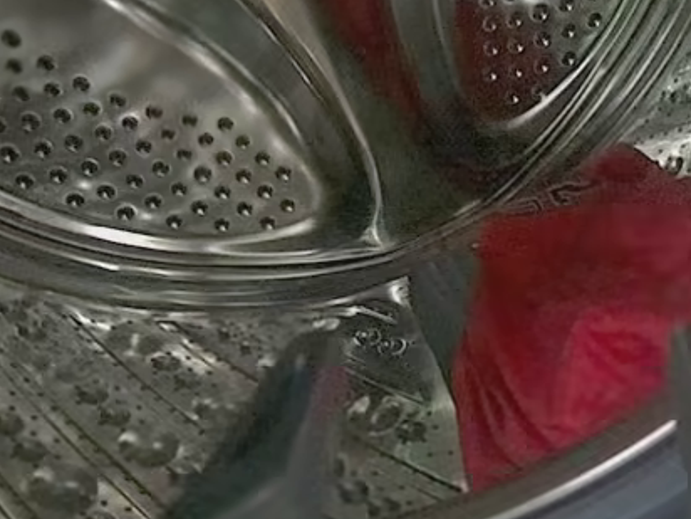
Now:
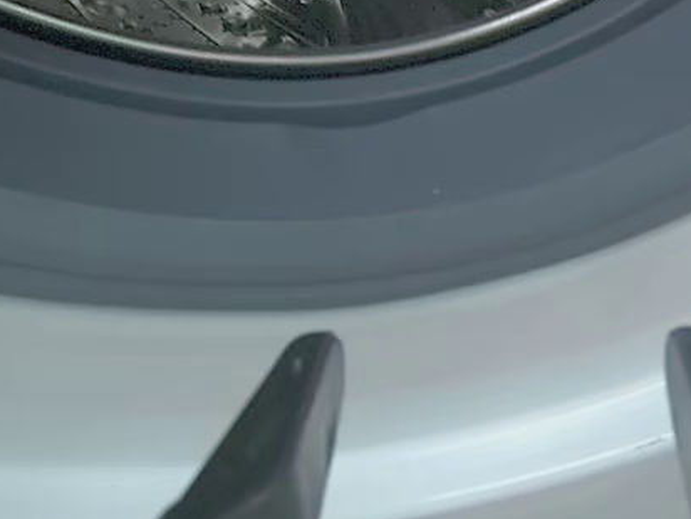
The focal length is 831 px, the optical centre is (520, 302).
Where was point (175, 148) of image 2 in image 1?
out of view
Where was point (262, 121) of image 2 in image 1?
out of view
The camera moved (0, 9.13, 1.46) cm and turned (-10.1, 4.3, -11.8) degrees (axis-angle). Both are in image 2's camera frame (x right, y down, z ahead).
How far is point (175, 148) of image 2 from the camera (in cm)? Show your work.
In image 1: out of view, so can't triangulate
Depth by eye ≈ 20.9 cm
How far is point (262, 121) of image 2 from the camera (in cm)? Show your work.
In image 1: out of view, so can't triangulate
Depth by eye ≈ 23.6 cm
